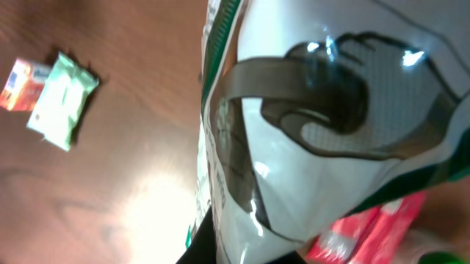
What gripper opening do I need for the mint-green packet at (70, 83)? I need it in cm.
6.6 cm.
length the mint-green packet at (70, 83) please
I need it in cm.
13.3 cm.
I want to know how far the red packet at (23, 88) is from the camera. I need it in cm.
34.3 cm.
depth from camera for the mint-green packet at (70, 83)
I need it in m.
0.357 m.
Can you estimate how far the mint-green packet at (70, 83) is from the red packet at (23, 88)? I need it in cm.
6.2 cm.
